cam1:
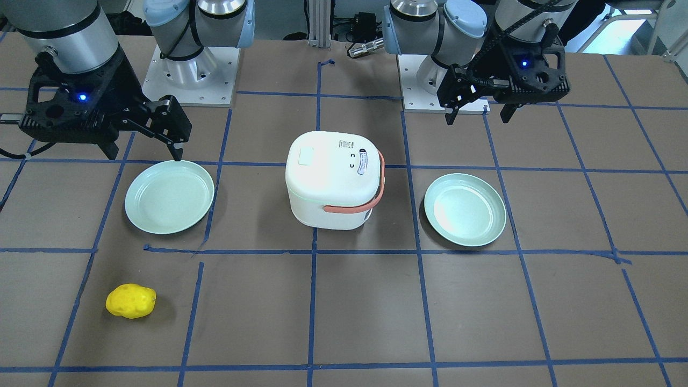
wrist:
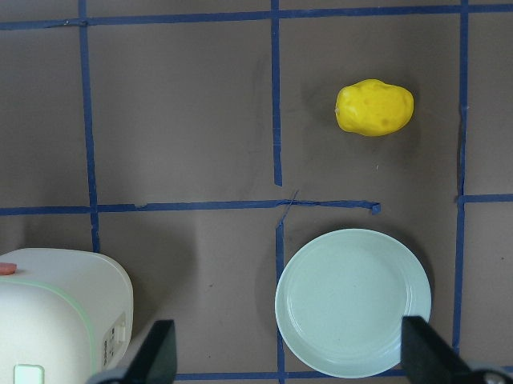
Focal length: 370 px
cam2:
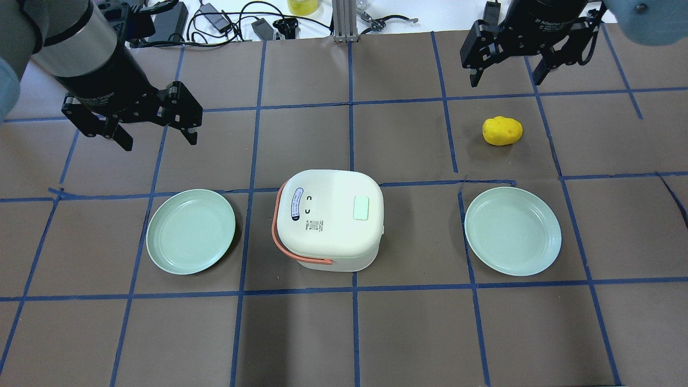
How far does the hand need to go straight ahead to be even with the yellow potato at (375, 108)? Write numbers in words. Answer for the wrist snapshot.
twenty-seven centimetres
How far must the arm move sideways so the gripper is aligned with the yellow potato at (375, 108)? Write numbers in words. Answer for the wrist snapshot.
twelve centimetres right
